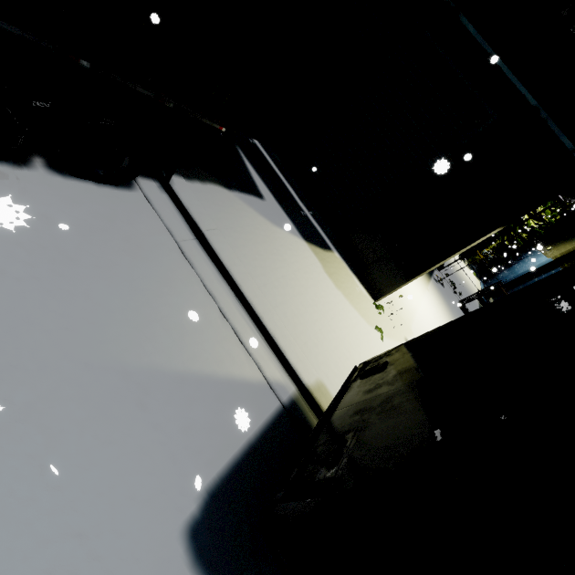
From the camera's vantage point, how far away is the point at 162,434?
10.3ft

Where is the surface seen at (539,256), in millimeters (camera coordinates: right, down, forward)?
(22063, -2756, 25598)

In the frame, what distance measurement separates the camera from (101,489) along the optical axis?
258cm

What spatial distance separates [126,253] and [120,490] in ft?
9.03

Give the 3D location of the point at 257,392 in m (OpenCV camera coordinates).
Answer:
(-0.43, 1.52, 4.25)

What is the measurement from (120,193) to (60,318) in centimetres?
225

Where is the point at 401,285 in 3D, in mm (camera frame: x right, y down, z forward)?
(2981, -61, 7669)

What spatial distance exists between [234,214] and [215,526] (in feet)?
15.7

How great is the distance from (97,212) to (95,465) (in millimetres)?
3117

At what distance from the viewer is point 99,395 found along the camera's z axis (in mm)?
2932

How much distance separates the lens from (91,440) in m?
2.71

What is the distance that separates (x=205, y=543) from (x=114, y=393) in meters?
1.73

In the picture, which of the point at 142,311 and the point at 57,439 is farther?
the point at 142,311

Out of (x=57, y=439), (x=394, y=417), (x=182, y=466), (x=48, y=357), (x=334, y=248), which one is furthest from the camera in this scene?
(x=334, y=248)

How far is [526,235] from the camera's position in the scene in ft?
84.9

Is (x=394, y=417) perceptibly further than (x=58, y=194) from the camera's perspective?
No

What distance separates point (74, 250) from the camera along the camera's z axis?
139 inches

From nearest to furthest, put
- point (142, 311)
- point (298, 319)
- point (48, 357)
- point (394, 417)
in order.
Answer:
point (394, 417), point (48, 357), point (142, 311), point (298, 319)

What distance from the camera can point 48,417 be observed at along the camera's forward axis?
2.60m

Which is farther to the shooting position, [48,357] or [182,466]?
[182,466]

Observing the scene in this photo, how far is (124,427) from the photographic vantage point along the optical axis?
2933 mm

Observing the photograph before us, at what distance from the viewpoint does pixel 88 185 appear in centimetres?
414

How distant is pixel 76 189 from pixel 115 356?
8.02 feet
